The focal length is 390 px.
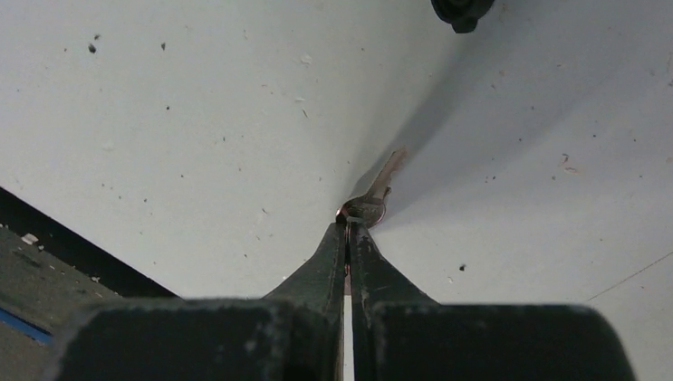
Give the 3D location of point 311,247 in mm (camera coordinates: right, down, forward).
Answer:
(-10, 23, 161)

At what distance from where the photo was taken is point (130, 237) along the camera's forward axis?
173 mm

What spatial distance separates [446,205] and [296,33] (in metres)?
0.079

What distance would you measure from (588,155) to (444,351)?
0.122 m

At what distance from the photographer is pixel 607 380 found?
1.19 inches

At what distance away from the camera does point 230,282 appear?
177 mm

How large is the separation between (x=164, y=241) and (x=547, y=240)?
156 mm

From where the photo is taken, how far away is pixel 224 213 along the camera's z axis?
0.159 meters

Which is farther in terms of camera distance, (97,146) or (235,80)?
(97,146)

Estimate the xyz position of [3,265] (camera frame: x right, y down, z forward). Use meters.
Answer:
(-0.158, 0.036, 0.189)

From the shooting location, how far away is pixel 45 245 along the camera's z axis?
18.1 centimetres

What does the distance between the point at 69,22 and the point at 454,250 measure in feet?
0.518

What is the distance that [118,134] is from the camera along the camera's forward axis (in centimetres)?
14.9

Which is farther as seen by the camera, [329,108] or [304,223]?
[304,223]

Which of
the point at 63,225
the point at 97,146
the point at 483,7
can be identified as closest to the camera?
the point at 483,7

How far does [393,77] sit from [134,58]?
0.088 m

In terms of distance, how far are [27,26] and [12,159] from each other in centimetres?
5.9

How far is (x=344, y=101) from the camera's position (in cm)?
13.0

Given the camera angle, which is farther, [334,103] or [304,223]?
[304,223]

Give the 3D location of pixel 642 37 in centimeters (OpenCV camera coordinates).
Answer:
(8.8, -4.4, 10.7)

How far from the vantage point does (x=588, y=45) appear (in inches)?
4.34

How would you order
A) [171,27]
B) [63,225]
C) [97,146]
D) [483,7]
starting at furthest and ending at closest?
[63,225] > [97,146] > [171,27] > [483,7]

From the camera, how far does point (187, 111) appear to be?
14.0 cm
